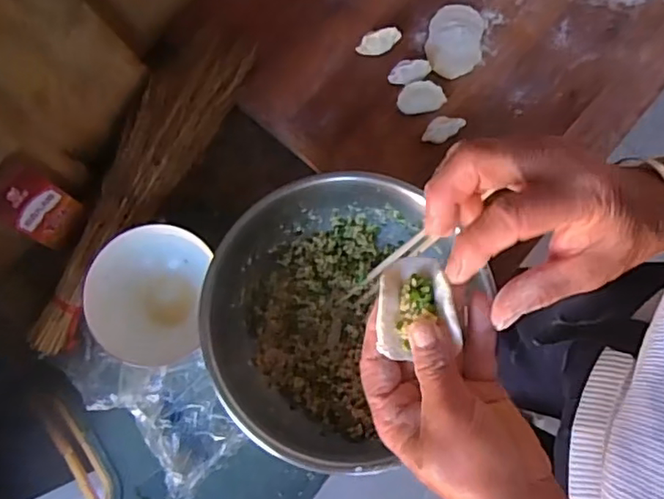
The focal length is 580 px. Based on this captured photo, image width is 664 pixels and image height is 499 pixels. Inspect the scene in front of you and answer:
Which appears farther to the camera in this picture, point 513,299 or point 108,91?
point 108,91

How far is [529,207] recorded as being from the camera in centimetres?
26.7

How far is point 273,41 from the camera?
66.7 centimetres

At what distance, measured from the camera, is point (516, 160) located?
0.28 meters

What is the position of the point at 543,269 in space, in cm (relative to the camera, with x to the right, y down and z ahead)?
(10.7, 1.0, 29.5)

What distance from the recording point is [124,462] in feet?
2.03

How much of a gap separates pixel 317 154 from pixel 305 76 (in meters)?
0.10

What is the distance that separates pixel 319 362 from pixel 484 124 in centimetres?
32.1

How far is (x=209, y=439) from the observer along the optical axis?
24.02 inches

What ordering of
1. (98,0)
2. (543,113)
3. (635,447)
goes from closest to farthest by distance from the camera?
(635,447) → (98,0) → (543,113)

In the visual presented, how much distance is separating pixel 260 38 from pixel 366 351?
0.46m

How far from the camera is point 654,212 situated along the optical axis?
0.30m

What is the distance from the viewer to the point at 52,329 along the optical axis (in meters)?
0.60

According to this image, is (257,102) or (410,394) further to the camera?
(257,102)

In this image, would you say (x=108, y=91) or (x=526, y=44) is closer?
(x=108, y=91)

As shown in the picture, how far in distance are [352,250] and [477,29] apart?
0.982 ft

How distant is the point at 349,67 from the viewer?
0.67 m

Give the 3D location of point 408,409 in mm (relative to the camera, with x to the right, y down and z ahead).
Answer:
(43, 89, 324)

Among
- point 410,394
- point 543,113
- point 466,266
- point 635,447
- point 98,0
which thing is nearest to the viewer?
point 635,447

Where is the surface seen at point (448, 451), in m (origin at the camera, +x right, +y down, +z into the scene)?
(0.059, 0.103, 0.295)

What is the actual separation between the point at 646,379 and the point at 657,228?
3.44 inches

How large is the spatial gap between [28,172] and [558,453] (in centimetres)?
54.1

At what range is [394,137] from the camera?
2.115 feet
